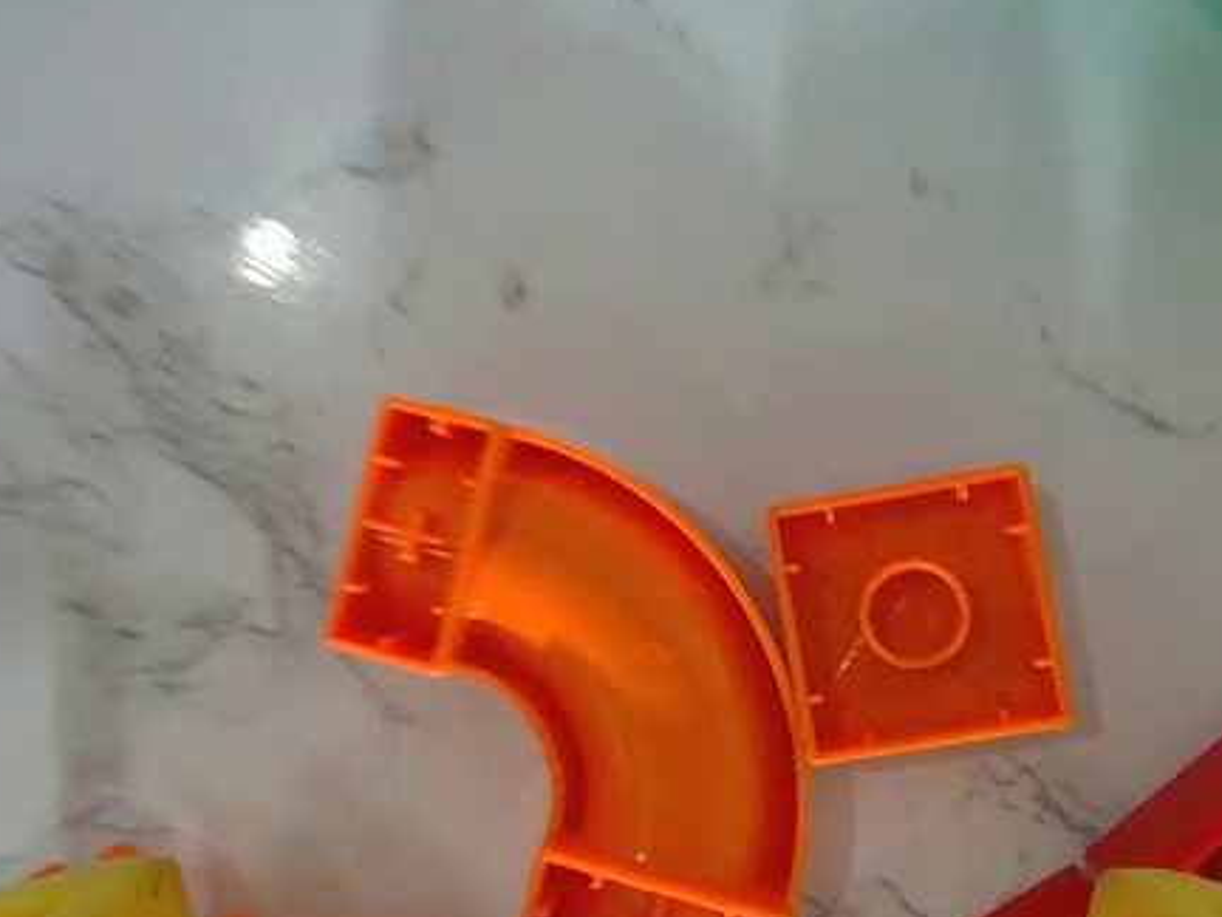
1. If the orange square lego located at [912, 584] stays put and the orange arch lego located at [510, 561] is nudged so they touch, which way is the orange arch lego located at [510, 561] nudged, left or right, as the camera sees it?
right
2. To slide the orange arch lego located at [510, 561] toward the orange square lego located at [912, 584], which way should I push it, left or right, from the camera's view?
right
